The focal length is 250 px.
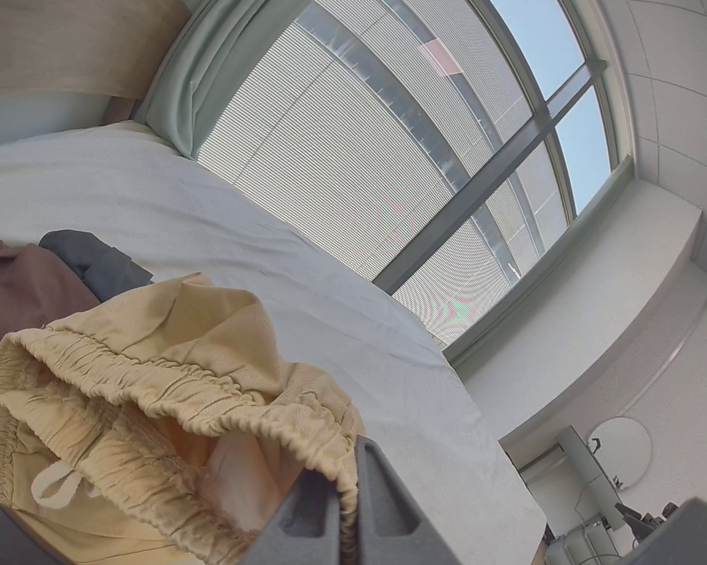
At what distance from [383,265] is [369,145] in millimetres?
738

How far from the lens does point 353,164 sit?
121.5 cm

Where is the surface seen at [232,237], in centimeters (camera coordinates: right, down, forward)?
(-31.3, -12.1, 61.5)

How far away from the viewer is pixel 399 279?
61.63 inches

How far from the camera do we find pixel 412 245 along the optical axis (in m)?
1.59

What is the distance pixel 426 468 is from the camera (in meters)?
0.44

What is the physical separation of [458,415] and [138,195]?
1.18 m

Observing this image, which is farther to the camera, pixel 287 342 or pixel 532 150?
pixel 532 150

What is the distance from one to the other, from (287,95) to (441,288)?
1466 millimetres

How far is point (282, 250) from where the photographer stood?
32.13 inches

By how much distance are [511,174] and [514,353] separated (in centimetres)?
135.7

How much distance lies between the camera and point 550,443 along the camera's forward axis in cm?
166.2

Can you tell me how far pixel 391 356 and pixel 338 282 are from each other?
0.37m

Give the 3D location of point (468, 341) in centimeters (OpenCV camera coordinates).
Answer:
(95.8, 47.3, 195.5)

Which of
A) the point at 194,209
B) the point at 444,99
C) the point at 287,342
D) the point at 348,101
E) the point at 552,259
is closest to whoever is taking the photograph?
the point at 287,342

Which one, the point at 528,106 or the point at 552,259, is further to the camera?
the point at 552,259

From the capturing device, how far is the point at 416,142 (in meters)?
1.25

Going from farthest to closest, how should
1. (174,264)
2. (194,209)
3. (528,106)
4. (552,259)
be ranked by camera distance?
(552,259)
(528,106)
(194,209)
(174,264)

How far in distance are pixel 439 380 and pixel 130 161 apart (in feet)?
4.30

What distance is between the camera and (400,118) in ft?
3.78

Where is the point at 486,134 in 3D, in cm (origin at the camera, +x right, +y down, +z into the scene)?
(81.7, -92.2, 134.0)

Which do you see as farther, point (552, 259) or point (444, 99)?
point (552, 259)

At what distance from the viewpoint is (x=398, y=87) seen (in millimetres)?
1057
